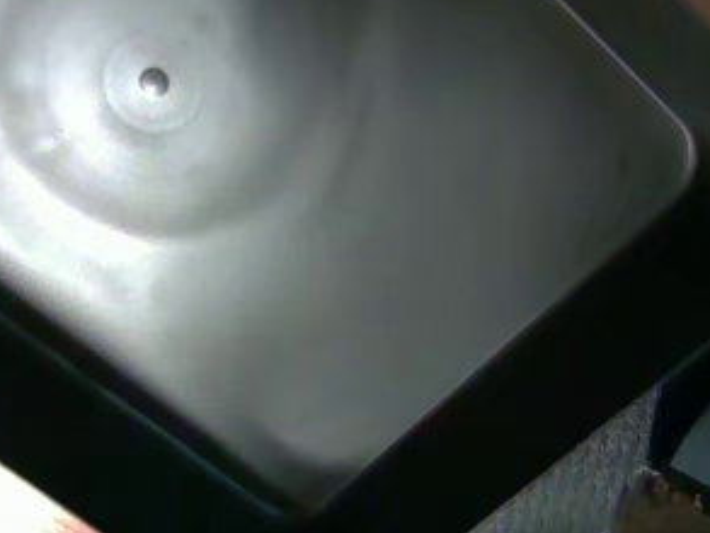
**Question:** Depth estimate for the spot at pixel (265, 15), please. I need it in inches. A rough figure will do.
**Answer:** 8 in

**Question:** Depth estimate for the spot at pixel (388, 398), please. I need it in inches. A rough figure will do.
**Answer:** 10 in

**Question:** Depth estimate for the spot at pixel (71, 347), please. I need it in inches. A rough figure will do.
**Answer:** 9 in

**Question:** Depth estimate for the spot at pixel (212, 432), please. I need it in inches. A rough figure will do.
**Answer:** 10 in

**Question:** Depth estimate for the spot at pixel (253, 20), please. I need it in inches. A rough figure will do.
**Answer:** 8 in

